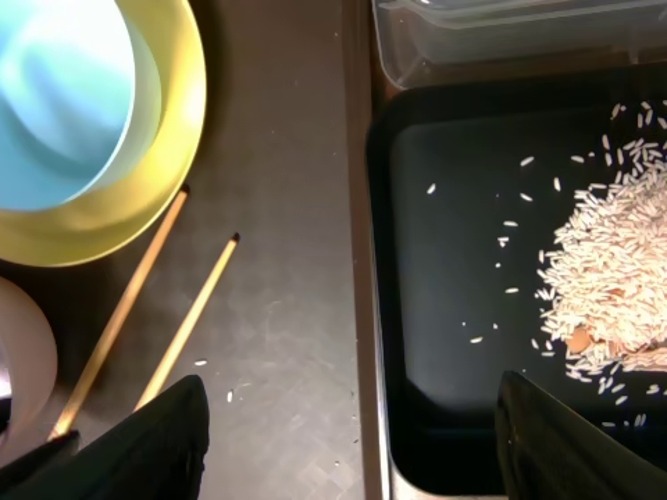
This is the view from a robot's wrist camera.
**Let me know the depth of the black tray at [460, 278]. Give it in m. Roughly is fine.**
0.23 metres

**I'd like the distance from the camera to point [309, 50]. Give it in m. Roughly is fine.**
0.23 metres

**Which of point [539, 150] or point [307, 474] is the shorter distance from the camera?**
Point [539, 150]

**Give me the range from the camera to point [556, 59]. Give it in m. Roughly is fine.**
0.20 metres

